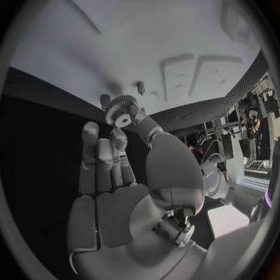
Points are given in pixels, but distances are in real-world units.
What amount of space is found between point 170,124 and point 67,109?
49.2 centimetres

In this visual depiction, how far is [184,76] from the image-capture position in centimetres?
12.1

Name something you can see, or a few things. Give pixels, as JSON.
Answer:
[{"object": "toothed gear", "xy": [120, 111]}]

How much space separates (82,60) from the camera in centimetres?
6.7

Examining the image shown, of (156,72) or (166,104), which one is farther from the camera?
(166,104)

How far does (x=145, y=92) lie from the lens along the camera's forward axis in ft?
0.54

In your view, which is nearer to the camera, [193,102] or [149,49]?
[149,49]

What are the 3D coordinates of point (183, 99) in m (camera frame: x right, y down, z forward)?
(0.126, -0.092, 0.205)

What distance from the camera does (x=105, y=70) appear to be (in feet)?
0.31

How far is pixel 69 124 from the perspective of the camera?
350mm

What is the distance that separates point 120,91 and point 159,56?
90 mm

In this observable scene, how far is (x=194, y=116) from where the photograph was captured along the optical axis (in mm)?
388

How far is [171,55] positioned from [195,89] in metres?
0.12

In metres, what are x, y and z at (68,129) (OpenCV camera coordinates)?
(-0.399, -0.044, 0.345)

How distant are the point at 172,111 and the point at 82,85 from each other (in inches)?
11.42

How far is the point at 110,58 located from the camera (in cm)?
8.0

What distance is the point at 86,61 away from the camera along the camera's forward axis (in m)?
0.07

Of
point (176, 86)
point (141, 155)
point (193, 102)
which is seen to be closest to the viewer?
point (176, 86)
